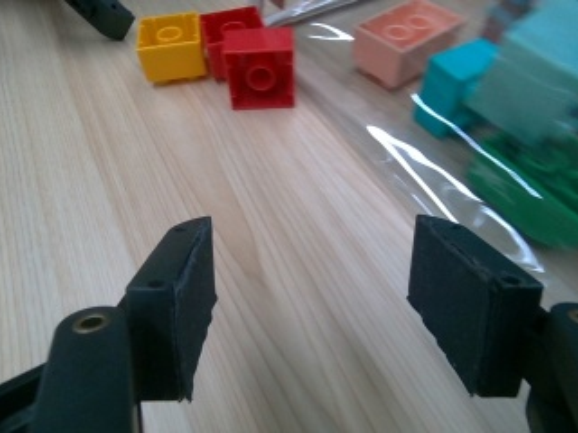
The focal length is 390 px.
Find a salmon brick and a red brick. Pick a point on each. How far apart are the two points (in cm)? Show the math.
Salmon brick: at (407, 40), depth ≈ 18.6 cm
Red brick: at (259, 55), depth ≈ 17.1 cm
Offset across the image ≈ 7.1 cm
Depth offset = 18.6 - 17.1 = 1.5 cm
Straight-line distance = √(offset across the image² + depth offset²) = √(7.1² + 1.5²) = 7.3 cm
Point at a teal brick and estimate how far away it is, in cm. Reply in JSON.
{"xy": [459, 85], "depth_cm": 15.3}
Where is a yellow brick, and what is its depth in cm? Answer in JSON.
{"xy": [170, 44], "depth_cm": 19.1}
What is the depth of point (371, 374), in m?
0.121
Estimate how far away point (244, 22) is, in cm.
20.5
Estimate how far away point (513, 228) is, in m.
0.147
